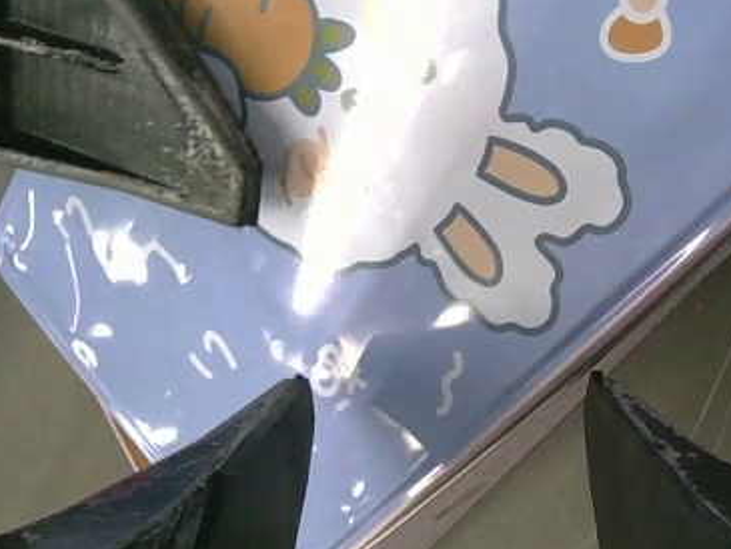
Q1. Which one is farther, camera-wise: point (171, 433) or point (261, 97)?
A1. Point (171, 433)

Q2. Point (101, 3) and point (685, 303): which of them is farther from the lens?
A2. Point (685, 303)

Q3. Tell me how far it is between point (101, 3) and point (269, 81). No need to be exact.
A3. 3 cm

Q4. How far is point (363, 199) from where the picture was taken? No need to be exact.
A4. 15 cm

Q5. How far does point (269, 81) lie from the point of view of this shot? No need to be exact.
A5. 15 cm

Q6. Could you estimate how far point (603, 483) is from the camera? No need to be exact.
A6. 13 cm

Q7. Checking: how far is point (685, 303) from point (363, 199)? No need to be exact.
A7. 9 cm

